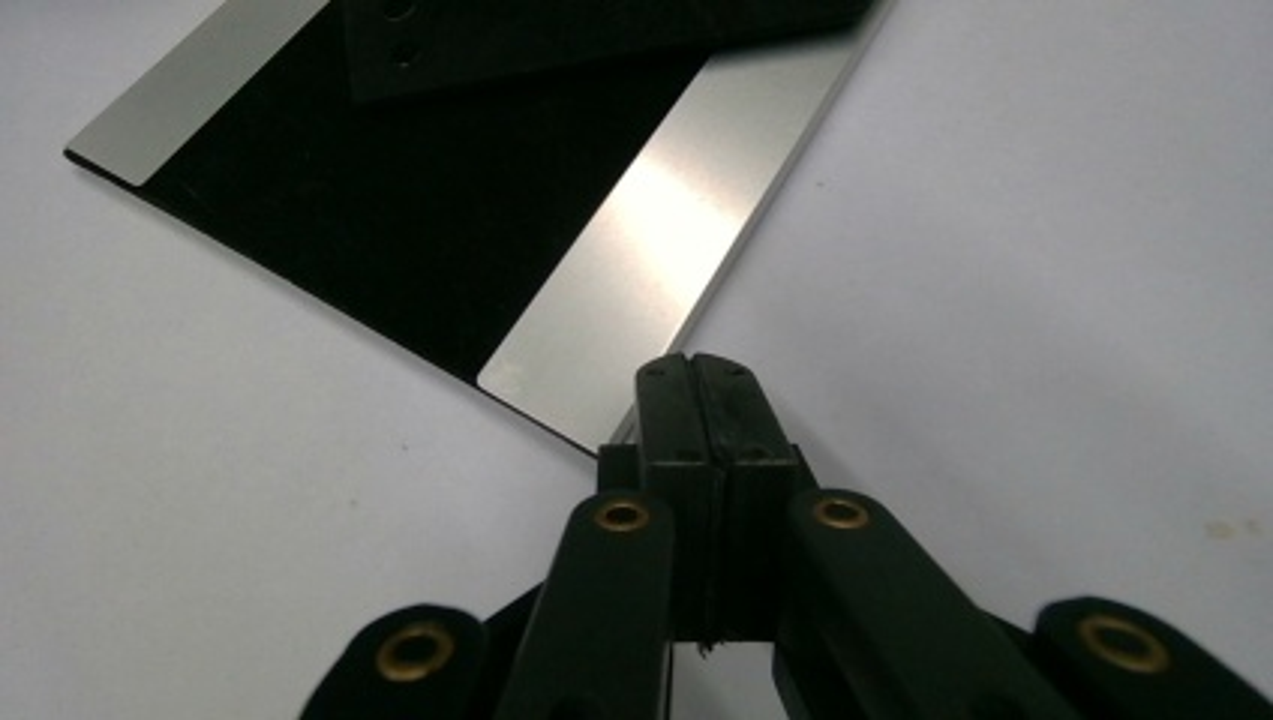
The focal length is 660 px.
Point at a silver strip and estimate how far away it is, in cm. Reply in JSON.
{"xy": [683, 238], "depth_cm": 13.9}
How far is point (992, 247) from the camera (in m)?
0.135
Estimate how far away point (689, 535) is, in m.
0.075
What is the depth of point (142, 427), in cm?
13.4
